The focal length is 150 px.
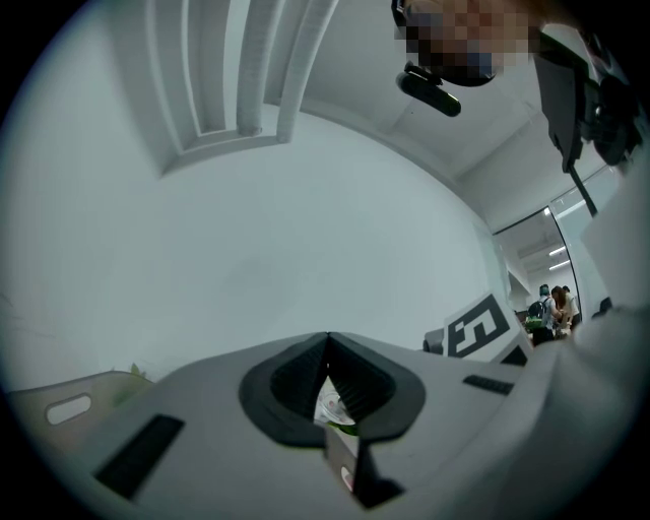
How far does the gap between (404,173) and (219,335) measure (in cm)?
143.6

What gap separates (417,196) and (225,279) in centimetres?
122.0

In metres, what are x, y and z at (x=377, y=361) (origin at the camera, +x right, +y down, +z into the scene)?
(0.026, 0.052, 0.067)

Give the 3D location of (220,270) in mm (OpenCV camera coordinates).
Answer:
(-337, 39, 436)

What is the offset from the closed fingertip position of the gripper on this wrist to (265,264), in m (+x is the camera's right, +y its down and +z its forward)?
(-0.209, -0.034, 0.380)

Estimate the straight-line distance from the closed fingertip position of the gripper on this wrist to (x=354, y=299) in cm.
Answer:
46.3

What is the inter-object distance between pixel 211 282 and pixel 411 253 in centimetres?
86.9

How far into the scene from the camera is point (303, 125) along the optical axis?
83.8cm

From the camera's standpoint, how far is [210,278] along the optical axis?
0.42 metres

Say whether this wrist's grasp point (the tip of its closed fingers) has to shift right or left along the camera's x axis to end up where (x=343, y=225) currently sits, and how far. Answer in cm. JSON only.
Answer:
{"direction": "right", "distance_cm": 6.8}

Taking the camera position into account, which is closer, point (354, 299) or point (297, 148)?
point (354, 299)

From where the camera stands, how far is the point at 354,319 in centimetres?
52.5

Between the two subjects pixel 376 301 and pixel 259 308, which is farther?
pixel 376 301

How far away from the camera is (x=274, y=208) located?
568mm

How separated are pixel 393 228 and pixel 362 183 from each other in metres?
0.30

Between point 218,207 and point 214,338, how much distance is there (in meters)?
0.46

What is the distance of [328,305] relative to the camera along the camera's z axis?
512mm

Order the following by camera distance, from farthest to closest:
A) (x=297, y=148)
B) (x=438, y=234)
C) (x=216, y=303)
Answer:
1. (x=438, y=234)
2. (x=297, y=148)
3. (x=216, y=303)

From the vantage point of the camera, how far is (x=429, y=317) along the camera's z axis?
64.2 cm

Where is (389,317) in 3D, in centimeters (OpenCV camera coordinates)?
(25.7, 23.8, 57.3)

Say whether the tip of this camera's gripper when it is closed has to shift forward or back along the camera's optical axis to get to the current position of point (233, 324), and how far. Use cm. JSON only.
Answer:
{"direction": "forward", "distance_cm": 28.9}

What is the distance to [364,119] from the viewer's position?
1.25 m

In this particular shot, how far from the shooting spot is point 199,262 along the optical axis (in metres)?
0.42

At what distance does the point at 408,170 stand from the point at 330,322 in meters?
1.29

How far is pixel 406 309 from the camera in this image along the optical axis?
2.010 feet

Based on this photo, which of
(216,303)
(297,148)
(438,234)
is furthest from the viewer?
(438,234)

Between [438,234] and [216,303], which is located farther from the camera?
[438,234]
